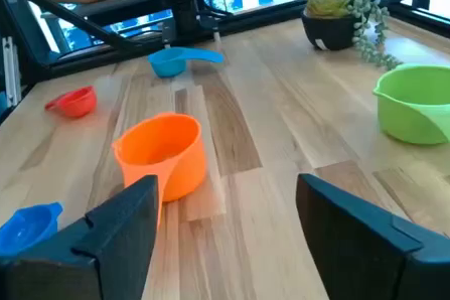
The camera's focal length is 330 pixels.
**Question:** Suppose the blue measuring cup at (168, 60) and the green measuring cup at (430, 110) swapped spots. In the image, which side of the blue measuring cup at (168, 60) would the green measuring cup at (430, 110) then be on: left or right?
**Answer:** left

**Question:** To stop the blue measuring cup at (168, 60) from being pushed sideways into the green measuring cup at (430, 110), which side of the blue measuring cup at (168, 60) should a stopper go on, left or right, as the camera sees it?
**Answer:** right

**Question:** To make the blue measuring cup at (168, 60) as far from the camera as the orange-red measuring cup at (159, 146), which way would the blue measuring cup at (168, 60) need to move, away from the camera or toward the camera?
**Answer:** toward the camera

**Question:** With a gradient filter shading the lower part of the frame, which of the green measuring cup at (430, 110) or the blue measuring cup at (168, 60) receives heavier shading?
**Answer:** the green measuring cup

**Question:** Scanning the photo from top to bottom, which of the blue measuring cup at (168, 60) or the green measuring cup at (430, 110) would you reach first?
**Answer:** the blue measuring cup

**Question:** If two balls were rolled at equal speed straight from the camera, one to the blue measuring cup at (168, 60) and one to the green measuring cup at (430, 110), which object would be hit later, the blue measuring cup at (168, 60) or the green measuring cup at (430, 110)?
**Answer:** the blue measuring cup

